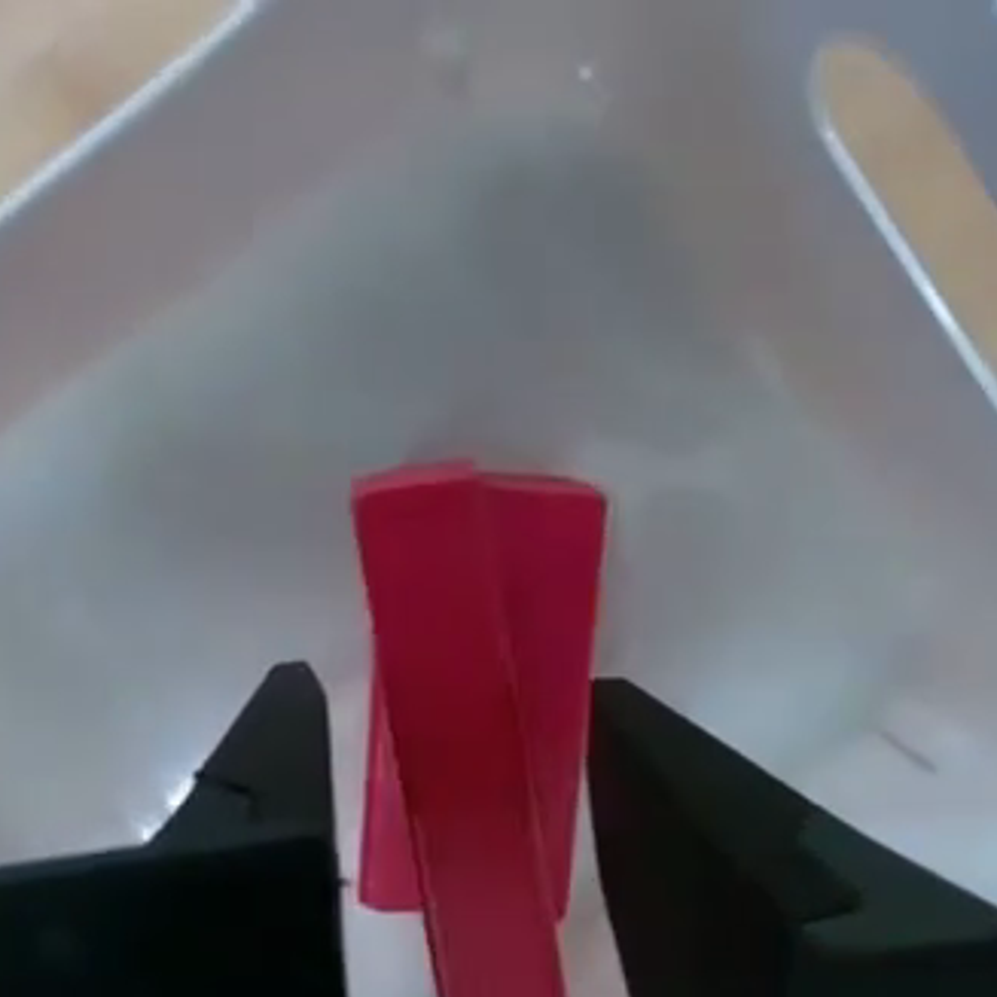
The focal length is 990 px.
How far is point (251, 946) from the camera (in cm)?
4.6
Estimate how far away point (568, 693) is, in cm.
12.9
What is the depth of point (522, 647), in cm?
12.7
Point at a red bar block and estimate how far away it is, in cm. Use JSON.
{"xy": [425, 507], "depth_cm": 11.0}
